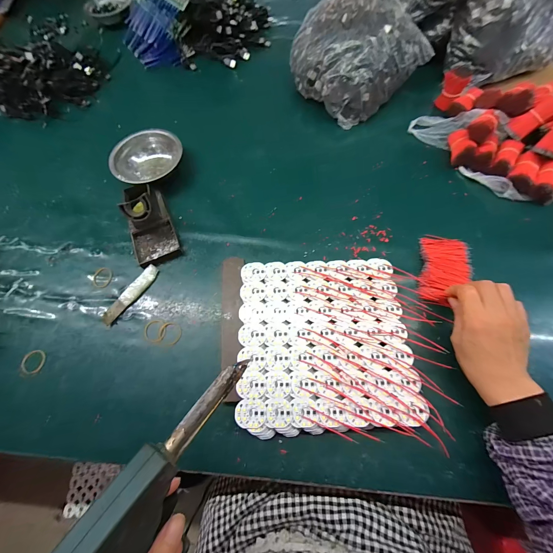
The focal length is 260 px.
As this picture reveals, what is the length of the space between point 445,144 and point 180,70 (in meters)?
0.605

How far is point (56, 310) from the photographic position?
385 millimetres

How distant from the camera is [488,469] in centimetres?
29.1

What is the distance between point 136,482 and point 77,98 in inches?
29.63

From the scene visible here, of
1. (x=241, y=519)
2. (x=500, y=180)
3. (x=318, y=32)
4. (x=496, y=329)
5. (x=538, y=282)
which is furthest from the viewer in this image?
(x=318, y=32)

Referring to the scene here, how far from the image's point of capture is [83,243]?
0.440 meters

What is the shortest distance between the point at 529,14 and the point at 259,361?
761 mm

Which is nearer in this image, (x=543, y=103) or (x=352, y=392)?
(x=352, y=392)

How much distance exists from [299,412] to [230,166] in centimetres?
44.4

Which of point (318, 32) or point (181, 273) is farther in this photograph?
point (318, 32)

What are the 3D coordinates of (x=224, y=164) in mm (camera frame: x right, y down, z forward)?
(-103, -223, 510)

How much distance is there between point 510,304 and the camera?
1.001 ft

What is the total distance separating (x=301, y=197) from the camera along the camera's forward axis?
458mm

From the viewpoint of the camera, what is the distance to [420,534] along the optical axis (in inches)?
12.60

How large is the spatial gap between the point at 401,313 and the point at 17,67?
87.8cm

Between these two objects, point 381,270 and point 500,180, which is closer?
point 381,270

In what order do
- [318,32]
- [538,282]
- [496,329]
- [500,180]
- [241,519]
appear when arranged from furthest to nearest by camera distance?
1. [318,32]
2. [500,180]
3. [538,282]
4. [241,519]
5. [496,329]

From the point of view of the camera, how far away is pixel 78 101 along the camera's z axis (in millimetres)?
566

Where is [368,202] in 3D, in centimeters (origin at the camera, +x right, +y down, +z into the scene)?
(16.4, -13.1, 45.6)

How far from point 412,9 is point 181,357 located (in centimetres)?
75.7

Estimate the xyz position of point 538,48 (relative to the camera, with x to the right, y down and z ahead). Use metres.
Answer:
(0.512, -0.445, 0.505)

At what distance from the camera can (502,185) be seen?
0.441m

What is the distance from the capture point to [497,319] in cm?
29.4
